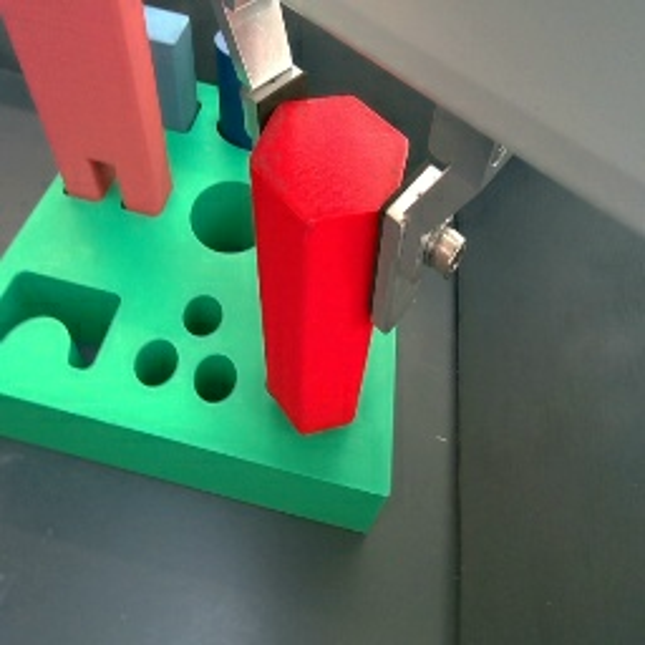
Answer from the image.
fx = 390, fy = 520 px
Measured from the camera, pixel (278, 580) is 209 mm away.
Relative to the camera, pixel (580, 550) sits at a depth of 180 mm.
The distance from the camera to pixel (495, 391) is 248 mm.
The range from the camera to pixel (578, 474) is 195 mm.
The distance from the camera to pixel (144, 575) is 203 mm.
Pixel (371, 479) has a depth from the camera of 189 mm.
